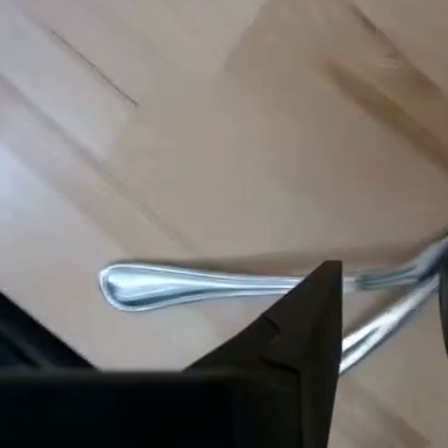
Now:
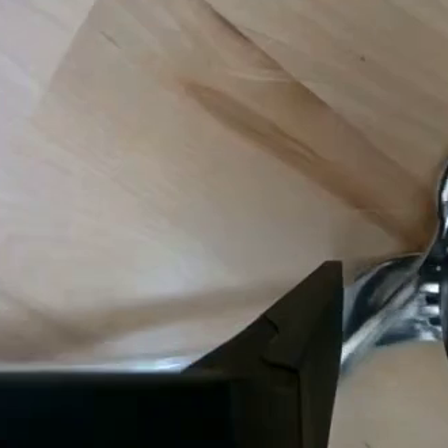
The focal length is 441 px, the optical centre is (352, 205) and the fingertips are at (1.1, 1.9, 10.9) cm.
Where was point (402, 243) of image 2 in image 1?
out of view
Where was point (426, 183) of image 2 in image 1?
out of view
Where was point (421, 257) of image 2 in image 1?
out of view
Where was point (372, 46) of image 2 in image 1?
out of view
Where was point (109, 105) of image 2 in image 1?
[265, 80]
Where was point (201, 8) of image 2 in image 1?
[345, 7]
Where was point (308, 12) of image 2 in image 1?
[433, 14]
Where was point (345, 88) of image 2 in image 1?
out of view
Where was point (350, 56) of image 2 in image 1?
out of view
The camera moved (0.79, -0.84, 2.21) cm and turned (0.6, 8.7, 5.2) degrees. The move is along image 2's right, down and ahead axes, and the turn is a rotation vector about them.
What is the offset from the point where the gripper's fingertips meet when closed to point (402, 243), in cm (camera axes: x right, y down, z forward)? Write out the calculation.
In image 1: out of view, so can't triangulate
Depth by eye: about 11.0 cm
Right of the camera = (x - centre x) * depth / focal length = (402 - 352) * 11.0 / 441 = 1.2 cm
Down from the camera = (y - centre y) * depth / focal length = (243 - 205) * 11.0 / 441 = 0.9 cm
Offset = (right, down, depth) - fingertips = (1.2, 0.9, 11.0) - (1.1, 1.9, 10.9) = (0.1, -1.0, 0.1) cm
Between the fingers? yes
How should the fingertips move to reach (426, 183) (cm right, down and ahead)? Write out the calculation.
In image 1: out of view, so can't triangulate
Depth by eye: about 10.3 cm
Right of the camera = (x - centre x) * depth / focal length = (426 - 352) * 10.3 / 441 = 1.7 cm
Down from the camera = (y - centre y) * depth / focal length = (183 - 205) * 10.3 / 441 = -0.5 cm
Offset = (right, down, depth) - fingertips = (1.7, -0.5, 10.3) - (1.1, 1.9, 10.9) = (0.6, -2.4, -0.6) cm
Between the fingers? no
